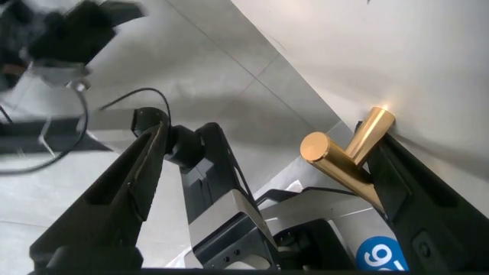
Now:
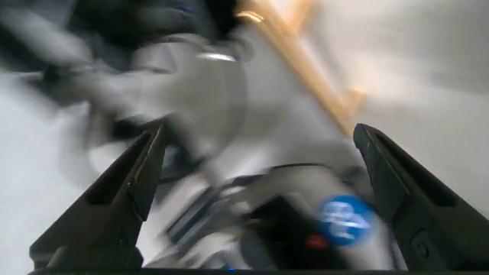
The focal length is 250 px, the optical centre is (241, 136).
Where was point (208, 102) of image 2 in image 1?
[251, 109]
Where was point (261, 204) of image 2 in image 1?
[293, 224]
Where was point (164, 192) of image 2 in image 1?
[198, 204]
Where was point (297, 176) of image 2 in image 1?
[335, 203]
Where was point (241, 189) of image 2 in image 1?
[274, 202]
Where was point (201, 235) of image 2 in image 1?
[227, 257]
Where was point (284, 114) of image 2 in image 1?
[329, 124]
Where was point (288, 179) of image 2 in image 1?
[324, 205]
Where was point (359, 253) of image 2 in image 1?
out of view
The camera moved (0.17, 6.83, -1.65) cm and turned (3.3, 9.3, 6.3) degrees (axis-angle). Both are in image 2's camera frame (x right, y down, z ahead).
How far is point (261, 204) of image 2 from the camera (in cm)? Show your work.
Match in image 1: (293, 224)
Lens distortion: small
Corrected for the turn = (293, 224) rotated by (-3.3, -9.3, -6.3) degrees = (262, 234)
Disparity in y = 234 - 204 = 30 px
Pixels from centre = 234 - 136 = 98 px
Depth = (focal length · move down - pixels from centre · move ahead) / disparity = (250 · 6.83 - 98 · (-1.65)) / 30 = (1707.5 - (-161.7)) / 30 = 1869.2 / 30 = 62.3 cm
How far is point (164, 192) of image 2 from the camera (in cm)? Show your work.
Match in image 1: (198, 204)
Lens distortion: small
Corrected for the turn = (198, 204) rotated by (-3.3, -9.3, -6.3) degrees = (163, 230)
Disparity in y = 230 - 192 = 38 px
Pixels from centre = 230 - 136 = 94 px
Depth = (focal length · move down - pixels from centre · move ahead) / disparity = (250 · 6.83 - 94 · (-1.65)) / 38 = (1707.5 - (-155.1)) / 38 = 1862.6 / 38 = 49.0 cm
